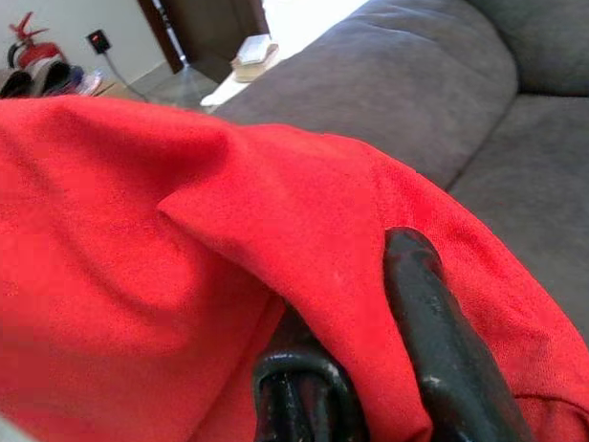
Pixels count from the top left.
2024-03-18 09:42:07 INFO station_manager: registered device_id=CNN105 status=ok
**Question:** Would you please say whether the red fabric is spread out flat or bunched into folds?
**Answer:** Bunched into folds

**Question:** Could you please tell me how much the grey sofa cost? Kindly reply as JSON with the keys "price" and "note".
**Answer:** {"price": null, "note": "The price of the sofa can't be told from the photo."}

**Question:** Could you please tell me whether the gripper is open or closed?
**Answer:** Closed, pinching cloth

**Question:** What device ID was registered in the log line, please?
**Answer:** CNN105

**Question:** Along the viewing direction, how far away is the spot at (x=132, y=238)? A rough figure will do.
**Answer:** I'd say 87mm.

